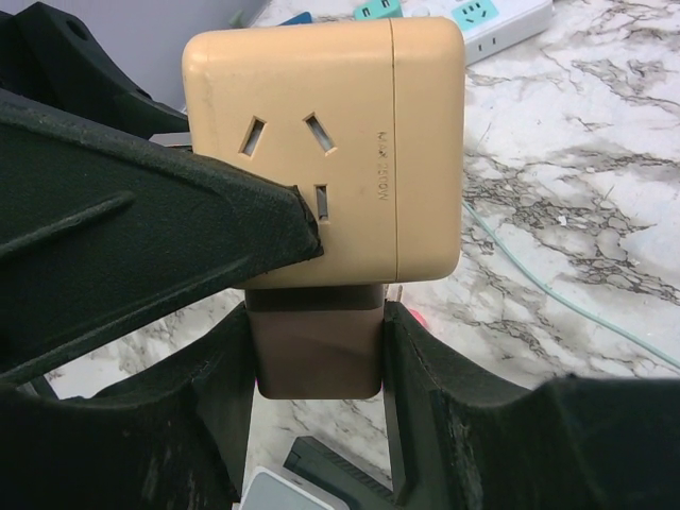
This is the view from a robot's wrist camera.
Of the spot at pixel (274,90) and the spot at pixel (644,172), the one sitting further away is the spot at pixel (644,172).
The spot at pixel (353,487) lies at roughly 27.8 cm from the camera.
Of the spot at pixel (488,341) and the spot at pixel (64,226), the one with the larger depth is the spot at pixel (488,341).
The spot at pixel (261,61) sits 8.3 cm from the camera.
